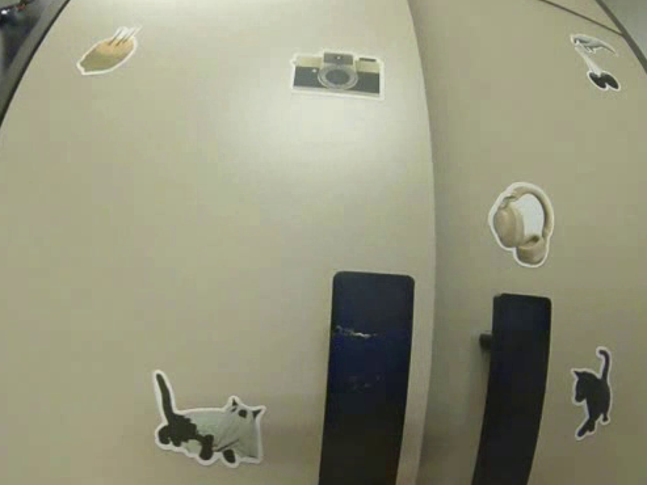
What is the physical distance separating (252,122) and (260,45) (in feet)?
0.21

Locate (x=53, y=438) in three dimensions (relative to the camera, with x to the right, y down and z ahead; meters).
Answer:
(-0.119, 0.093, 0.137)

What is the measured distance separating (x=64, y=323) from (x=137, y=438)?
0.07 metres

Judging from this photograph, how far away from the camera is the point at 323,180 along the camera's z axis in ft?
0.59

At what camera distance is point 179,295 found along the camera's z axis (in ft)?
0.53

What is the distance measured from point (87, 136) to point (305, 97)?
11.1 centimetres

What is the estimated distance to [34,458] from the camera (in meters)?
0.13

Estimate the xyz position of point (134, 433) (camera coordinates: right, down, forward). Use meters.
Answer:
(-0.077, 0.086, 0.141)

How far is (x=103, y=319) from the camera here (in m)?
0.16

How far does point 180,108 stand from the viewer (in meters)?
0.19

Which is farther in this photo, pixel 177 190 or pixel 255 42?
pixel 255 42

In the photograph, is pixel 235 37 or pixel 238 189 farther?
pixel 235 37

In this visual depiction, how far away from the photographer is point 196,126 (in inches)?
7.43

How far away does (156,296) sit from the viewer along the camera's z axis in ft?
0.53

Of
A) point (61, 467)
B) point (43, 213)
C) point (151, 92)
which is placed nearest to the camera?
point (61, 467)

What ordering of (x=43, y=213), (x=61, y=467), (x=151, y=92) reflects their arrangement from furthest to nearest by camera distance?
(x=151, y=92)
(x=43, y=213)
(x=61, y=467)

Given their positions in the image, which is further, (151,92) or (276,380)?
(151,92)

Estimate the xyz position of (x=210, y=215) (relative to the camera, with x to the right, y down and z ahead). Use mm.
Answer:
(-47, -14, 173)

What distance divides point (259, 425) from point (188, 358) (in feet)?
0.14

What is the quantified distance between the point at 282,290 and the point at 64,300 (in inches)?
3.84

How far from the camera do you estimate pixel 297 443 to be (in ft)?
0.47

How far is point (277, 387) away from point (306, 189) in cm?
9.4

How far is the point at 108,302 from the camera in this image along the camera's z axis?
15.9 cm
